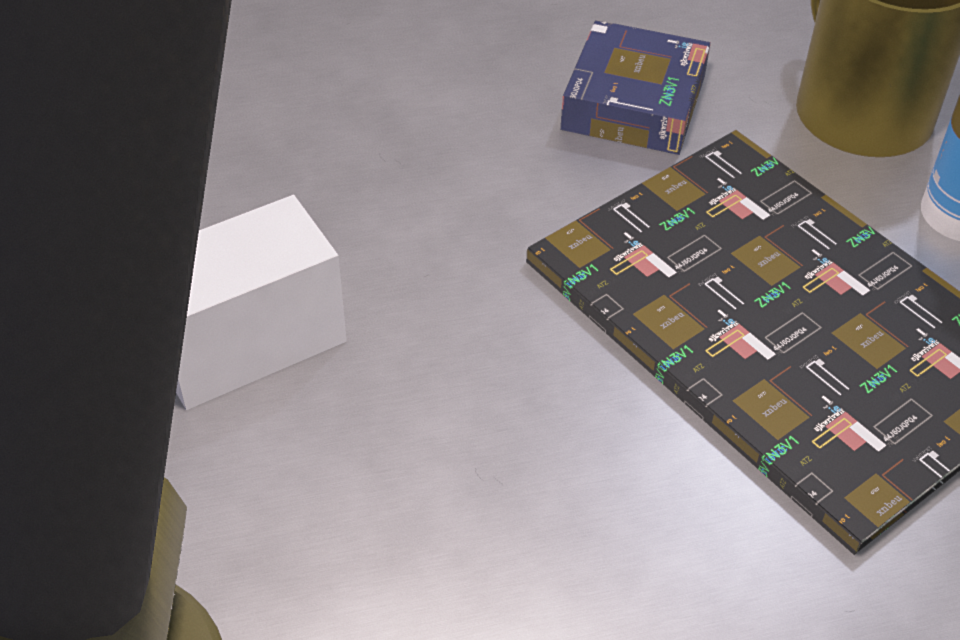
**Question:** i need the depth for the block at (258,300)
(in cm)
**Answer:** 65.9

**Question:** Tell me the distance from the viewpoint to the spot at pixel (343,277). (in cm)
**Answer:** 74.9

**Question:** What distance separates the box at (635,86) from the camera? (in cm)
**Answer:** 82.0

